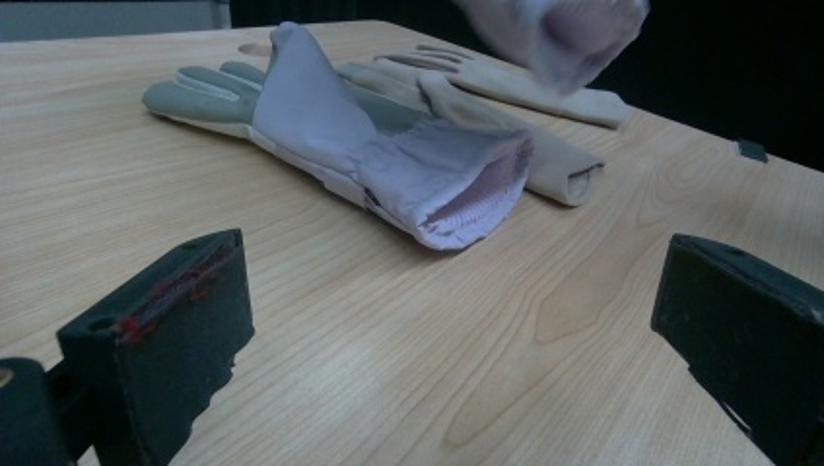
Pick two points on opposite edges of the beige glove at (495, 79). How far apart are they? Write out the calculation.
Physical span ~ 23.5 cm
Edge pixels: (391, 52), (627, 115)
Span in the image = sqrt((627 - 391)**2 + (115 - 52)**2) = 244 px
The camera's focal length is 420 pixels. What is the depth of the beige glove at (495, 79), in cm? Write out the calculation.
Distance from the camera = focal length * physical span / span in the image = 420 * 23.5 / 244 = 40.5 cm
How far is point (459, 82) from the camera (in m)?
0.396
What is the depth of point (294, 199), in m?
0.225
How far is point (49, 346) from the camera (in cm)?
13.8
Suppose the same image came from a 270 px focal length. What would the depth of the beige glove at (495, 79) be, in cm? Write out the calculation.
Distance from the camera = focal length * physical span / span in the image = 270 * 23.5 / 244 = 26.0 cm
